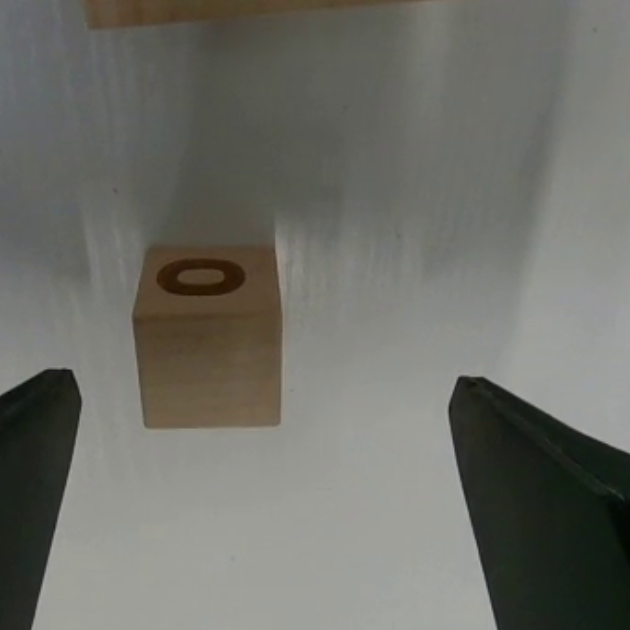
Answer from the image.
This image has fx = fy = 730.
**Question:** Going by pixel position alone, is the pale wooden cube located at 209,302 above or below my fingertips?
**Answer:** Above

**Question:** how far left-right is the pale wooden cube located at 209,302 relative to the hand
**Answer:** Left by 1 centimetre

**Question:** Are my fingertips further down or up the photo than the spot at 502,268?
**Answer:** Down

